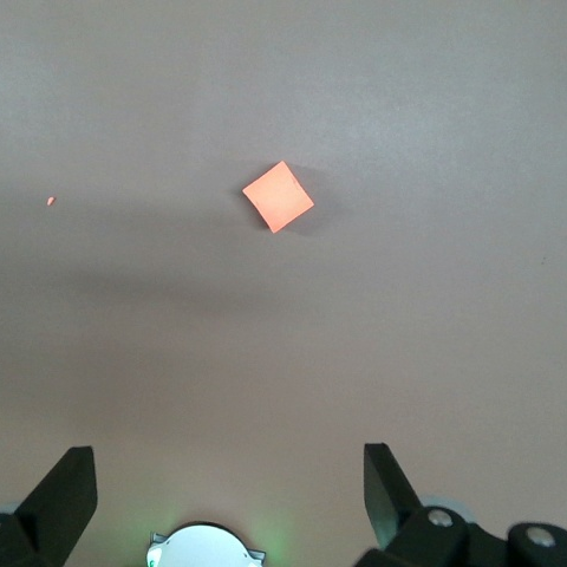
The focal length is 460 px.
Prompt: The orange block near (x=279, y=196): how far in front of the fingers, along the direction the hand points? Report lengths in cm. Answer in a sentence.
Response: To be level with the orange block near (x=279, y=196), the gripper must still advance 41.0 cm.

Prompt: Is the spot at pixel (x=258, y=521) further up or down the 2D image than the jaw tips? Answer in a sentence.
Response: The spot at pixel (x=258, y=521) is further down in the 2D image.

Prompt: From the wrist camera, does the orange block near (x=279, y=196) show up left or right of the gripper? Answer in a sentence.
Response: Relative to my fingers, the orange block near (x=279, y=196) is on my right.

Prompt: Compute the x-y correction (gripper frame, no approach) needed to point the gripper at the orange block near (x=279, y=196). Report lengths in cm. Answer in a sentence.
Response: To line the gripper up with the orange block near (x=279, y=196) in its own frame, it should move 3.8 cm right and 12.1 cm up.

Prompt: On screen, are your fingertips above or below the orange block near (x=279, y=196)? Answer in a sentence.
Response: In the shot, the fingertips are below the orange block near (x=279, y=196).

